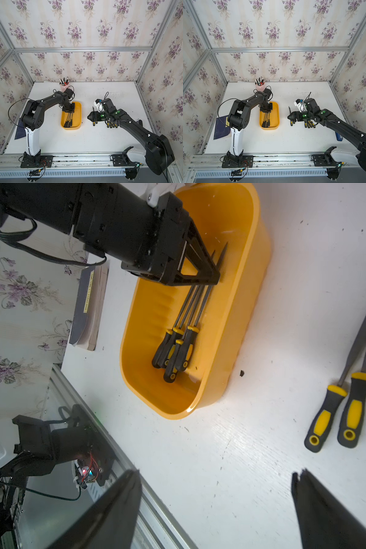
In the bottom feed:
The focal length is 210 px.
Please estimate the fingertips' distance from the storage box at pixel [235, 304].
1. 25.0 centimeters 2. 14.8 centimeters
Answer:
2
